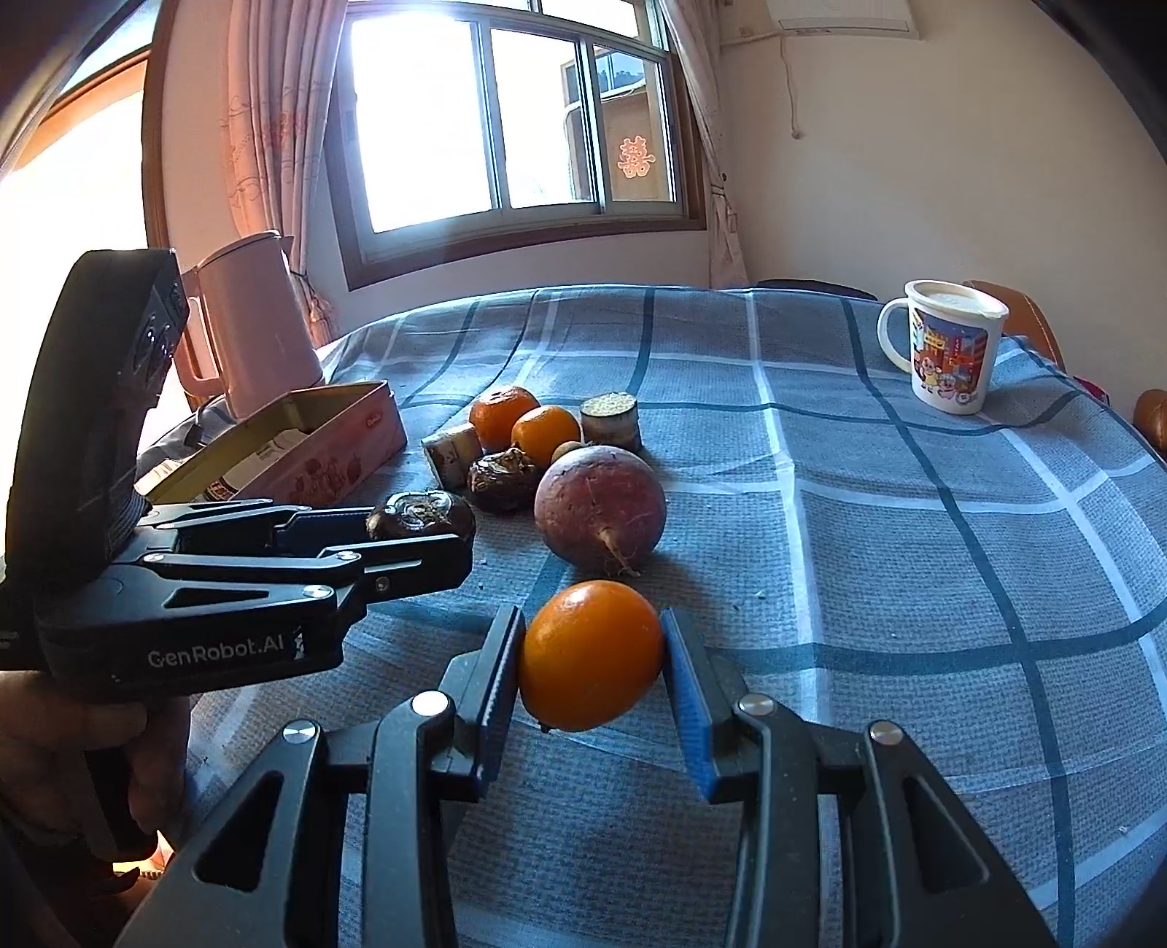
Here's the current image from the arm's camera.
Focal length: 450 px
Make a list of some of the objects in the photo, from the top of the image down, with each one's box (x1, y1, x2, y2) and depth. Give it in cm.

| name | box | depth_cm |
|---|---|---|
| pink electric kettle | [174, 230, 323, 421] | 39.2 |
| orange tangerine | [469, 386, 539, 454] | 26.8 |
| cut root vegetable piece | [581, 392, 643, 452] | 24.8 |
| orange tangerine | [511, 405, 582, 469] | 24.5 |
| cut root vegetable piece | [422, 424, 483, 491] | 23.6 |
| purple round radish | [534, 446, 667, 576] | 16.0 |
| orange tangerine | [519, 580, 665, 731] | 9.9 |

